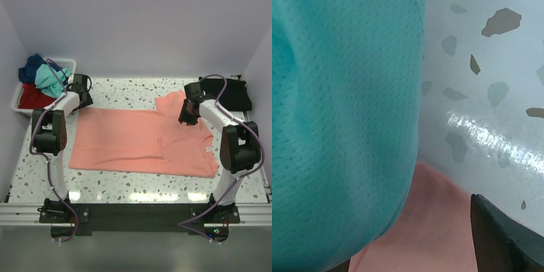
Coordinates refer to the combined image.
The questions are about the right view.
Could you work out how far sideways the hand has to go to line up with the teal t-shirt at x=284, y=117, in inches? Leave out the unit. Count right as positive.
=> -0.9
